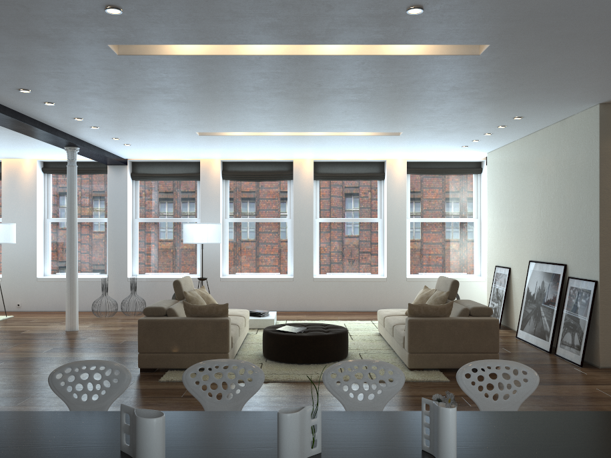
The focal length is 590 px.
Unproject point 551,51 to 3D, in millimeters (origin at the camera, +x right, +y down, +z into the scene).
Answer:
(1999, -1443, 4847)

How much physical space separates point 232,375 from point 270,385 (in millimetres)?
544

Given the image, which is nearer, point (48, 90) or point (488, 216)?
point (48, 90)

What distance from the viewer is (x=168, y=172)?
11.9 metres

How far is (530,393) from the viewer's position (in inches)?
121

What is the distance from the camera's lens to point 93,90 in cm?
608

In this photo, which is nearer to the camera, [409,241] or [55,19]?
[55,19]

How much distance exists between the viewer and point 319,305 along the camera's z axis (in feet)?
38.3

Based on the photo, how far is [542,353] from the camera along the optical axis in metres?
7.57

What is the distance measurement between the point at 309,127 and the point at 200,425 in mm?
6204

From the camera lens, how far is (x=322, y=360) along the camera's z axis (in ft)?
22.3

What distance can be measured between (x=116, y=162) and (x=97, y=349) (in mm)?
4523

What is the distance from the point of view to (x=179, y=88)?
19.7 feet

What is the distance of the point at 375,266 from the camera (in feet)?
39.5

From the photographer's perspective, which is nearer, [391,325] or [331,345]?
[331,345]

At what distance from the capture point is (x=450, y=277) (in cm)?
1184

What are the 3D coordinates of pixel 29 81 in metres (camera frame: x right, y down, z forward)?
(-2.67, -1.43, 5.72)

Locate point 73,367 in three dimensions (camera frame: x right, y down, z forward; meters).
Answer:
(-1.22, 0.73, 3.09)

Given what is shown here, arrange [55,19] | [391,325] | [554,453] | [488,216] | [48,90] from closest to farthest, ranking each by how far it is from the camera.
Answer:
[554,453] < [55,19] < [48,90] < [391,325] < [488,216]

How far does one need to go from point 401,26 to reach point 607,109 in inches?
145

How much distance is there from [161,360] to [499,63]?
4.52 meters

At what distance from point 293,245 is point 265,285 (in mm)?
962

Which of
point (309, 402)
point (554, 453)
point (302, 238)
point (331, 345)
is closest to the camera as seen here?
point (554, 453)
